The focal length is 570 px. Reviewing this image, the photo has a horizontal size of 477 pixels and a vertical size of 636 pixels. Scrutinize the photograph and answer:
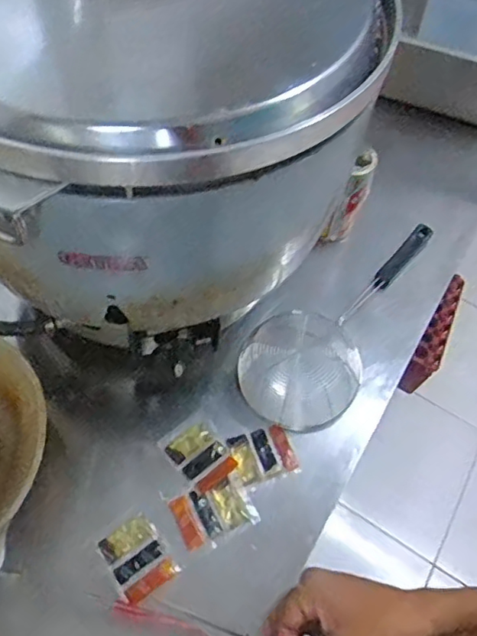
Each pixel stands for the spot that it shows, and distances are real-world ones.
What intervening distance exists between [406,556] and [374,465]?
0.254 meters

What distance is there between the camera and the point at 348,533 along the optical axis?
5.501ft

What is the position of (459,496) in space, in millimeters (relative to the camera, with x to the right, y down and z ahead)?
(677, 544, 1839)

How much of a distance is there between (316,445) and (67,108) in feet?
2.064

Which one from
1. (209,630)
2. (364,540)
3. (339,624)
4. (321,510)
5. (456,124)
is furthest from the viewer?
(364,540)

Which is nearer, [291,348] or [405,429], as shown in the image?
[291,348]

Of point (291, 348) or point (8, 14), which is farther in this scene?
point (8, 14)

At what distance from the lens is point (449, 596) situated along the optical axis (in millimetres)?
458

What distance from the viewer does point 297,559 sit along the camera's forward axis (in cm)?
65.0

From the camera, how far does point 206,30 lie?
2.399 feet

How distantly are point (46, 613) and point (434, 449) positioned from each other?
1465mm

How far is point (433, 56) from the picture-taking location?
38.86 inches

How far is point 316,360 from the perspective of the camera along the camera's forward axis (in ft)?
2.318

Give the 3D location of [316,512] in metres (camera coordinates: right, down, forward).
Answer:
(0.088, 0.220, 0.674)

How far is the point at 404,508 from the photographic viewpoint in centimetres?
183.0

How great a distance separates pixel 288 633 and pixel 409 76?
988 millimetres

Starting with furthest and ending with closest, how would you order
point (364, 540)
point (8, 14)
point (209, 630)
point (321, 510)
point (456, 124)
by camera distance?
point (364, 540) → point (456, 124) → point (8, 14) → point (321, 510) → point (209, 630)

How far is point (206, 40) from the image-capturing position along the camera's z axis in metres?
0.741

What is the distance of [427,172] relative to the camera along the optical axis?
1241mm

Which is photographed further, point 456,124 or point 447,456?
point 447,456

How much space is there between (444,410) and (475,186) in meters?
0.792

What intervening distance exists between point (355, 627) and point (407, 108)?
3.096ft

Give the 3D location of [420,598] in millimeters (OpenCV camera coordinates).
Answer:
(137, 212, 459)
